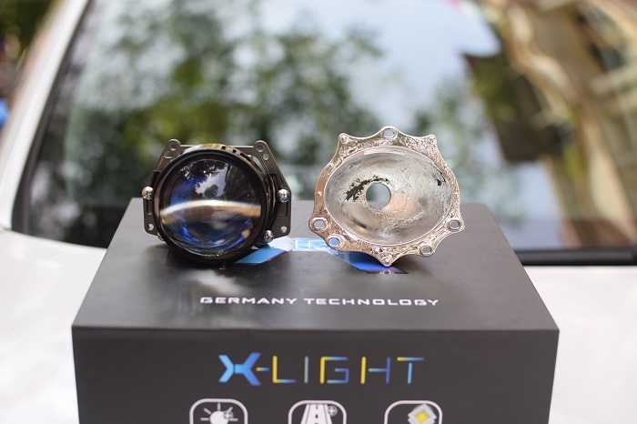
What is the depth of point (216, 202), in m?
0.648
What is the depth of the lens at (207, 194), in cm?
68.9
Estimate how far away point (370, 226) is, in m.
0.630
